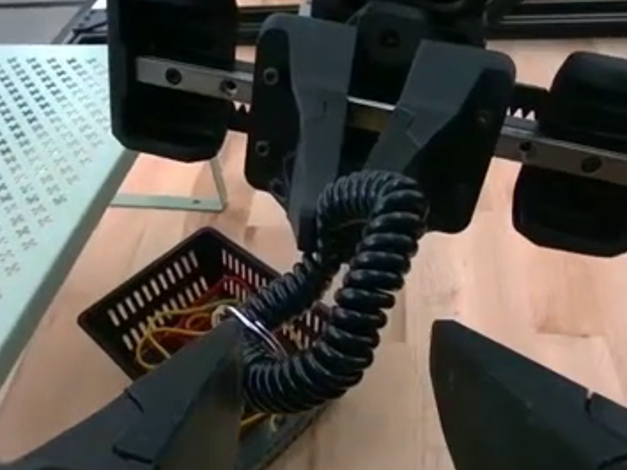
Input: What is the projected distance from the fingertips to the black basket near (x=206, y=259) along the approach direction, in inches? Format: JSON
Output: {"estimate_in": 11.9}
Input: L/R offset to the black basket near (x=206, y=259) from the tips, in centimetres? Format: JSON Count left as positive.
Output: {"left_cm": 7.3}
